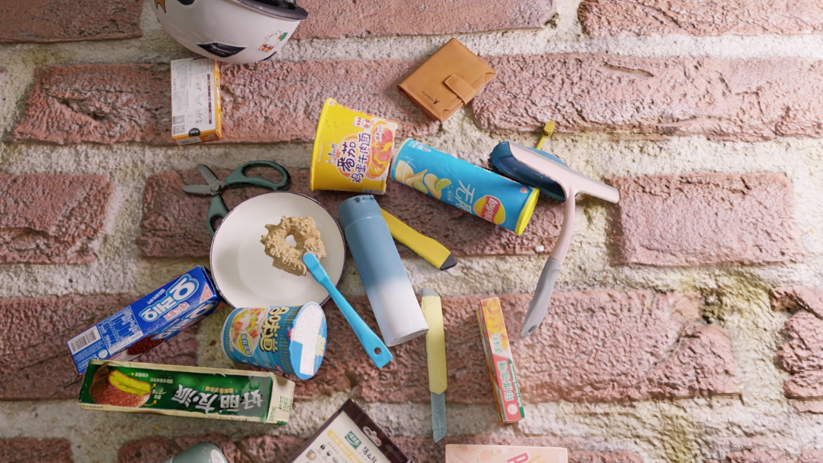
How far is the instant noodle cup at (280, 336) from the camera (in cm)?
76.5
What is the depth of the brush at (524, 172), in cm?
86.2
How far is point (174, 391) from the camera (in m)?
0.732
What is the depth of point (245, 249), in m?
0.834
